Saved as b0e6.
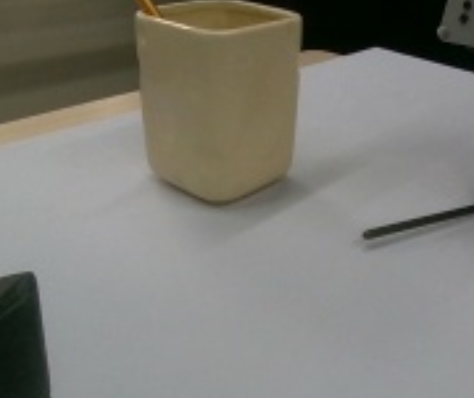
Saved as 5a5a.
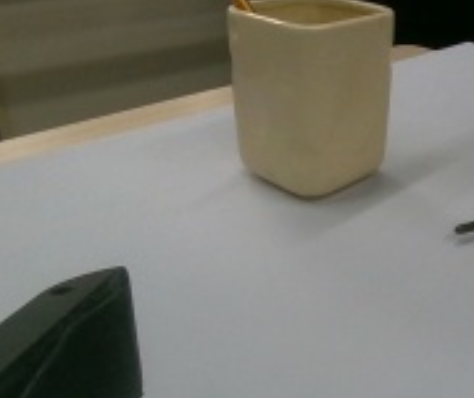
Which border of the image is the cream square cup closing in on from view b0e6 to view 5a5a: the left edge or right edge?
right edge
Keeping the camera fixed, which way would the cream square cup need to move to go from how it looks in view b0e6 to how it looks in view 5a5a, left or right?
right
